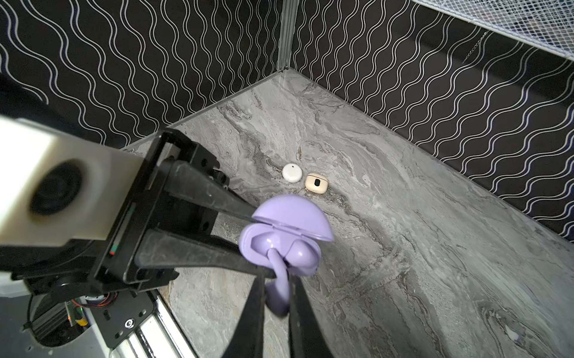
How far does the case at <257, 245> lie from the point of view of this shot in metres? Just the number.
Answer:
0.112
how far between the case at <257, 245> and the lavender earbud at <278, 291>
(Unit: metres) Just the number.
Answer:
0.033
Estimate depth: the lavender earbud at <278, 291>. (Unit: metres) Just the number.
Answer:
0.081
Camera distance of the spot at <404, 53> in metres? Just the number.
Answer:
0.554
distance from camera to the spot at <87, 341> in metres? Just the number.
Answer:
0.296
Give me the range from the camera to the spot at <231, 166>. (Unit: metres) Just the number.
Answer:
0.503
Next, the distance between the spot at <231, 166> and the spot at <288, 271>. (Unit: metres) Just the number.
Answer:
0.416
